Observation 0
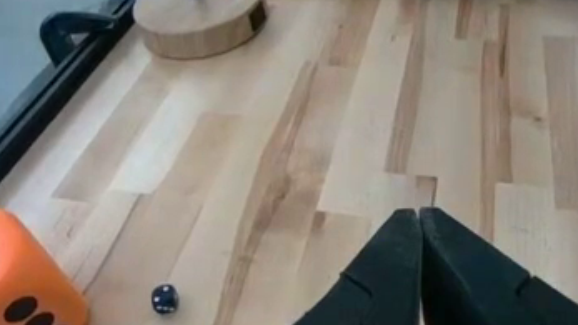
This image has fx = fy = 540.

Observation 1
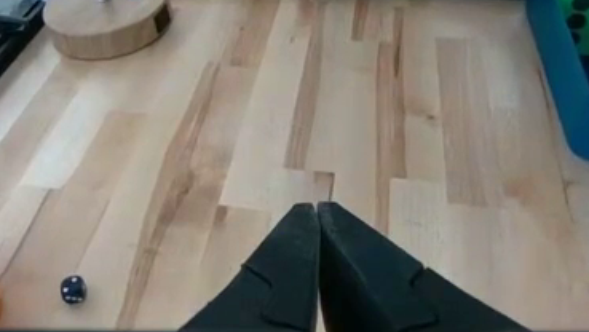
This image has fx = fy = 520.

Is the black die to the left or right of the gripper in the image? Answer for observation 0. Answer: left
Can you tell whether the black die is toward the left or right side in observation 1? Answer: left
